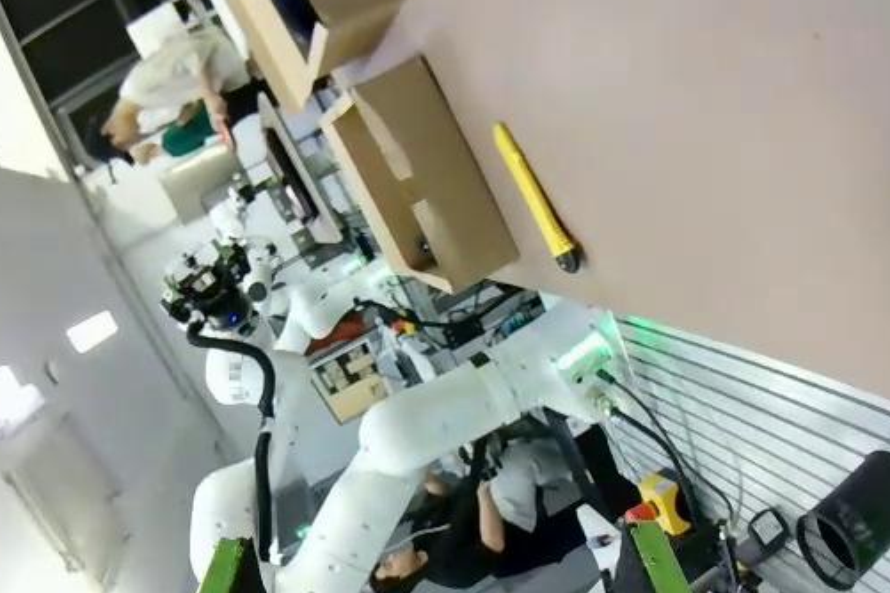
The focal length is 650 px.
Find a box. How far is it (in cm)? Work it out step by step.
Location: (409, 166)
Endpoints: (366, 82), (467, 284)
Apparent size = √((467 - 366)² + (284 - 82)²) = 226 px
True size ≈ 23.4 cm
Distance = focal length · true size / apparent size = 650 · 23.4 / 226 = 67.3 cm
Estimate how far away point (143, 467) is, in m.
3.994
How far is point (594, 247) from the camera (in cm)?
50.5
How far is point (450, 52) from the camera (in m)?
0.542
